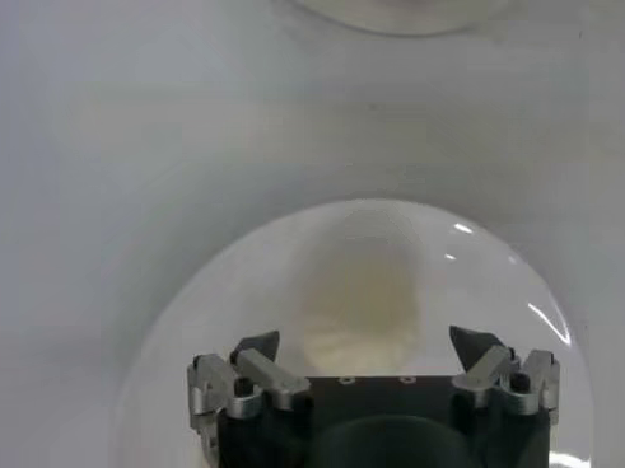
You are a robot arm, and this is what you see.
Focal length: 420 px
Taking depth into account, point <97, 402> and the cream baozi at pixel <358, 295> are seventeen centimetres apart.
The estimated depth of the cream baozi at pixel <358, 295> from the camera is twenty-seven centimetres.
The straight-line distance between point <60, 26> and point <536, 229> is thirty-five centimetres.
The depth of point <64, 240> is twenty-seven centimetres.
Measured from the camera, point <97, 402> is twenty-six centimetres away.
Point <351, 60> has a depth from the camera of twenty-nine centimetres.
